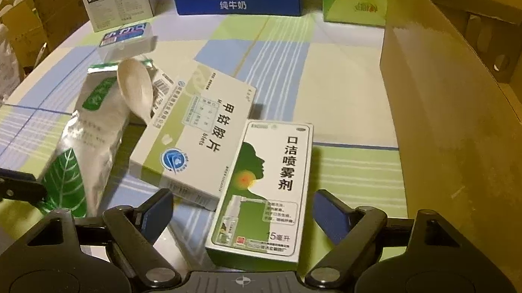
**Question:** How do the spray box seen at (266, 189) and the cardboard box seen at (442, 129) compare, which is closer to the camera?
(1) the cardboard box
(2) the spray box
**Answer:** 1

**Question:** For a 0.89 in opening, is the spray box seen at (266, 189) narrow enough?
(1) No
(2) Yes
**Answer:** 1

